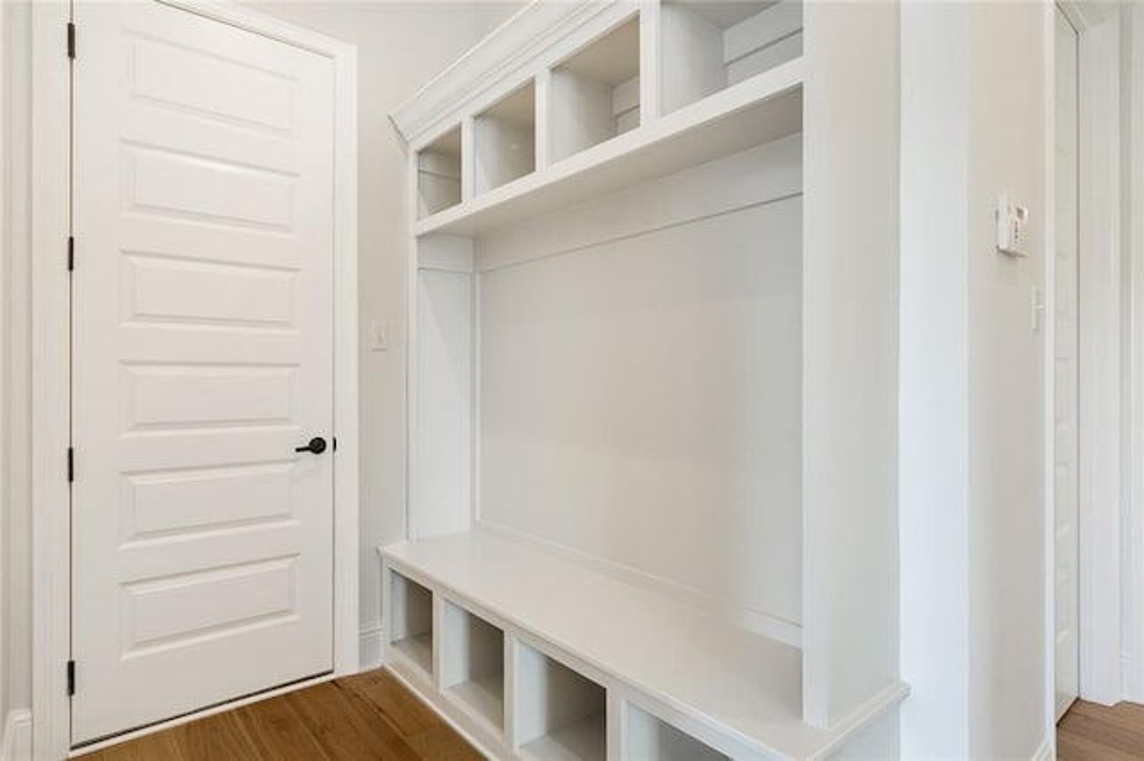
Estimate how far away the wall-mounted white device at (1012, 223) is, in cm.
142.6
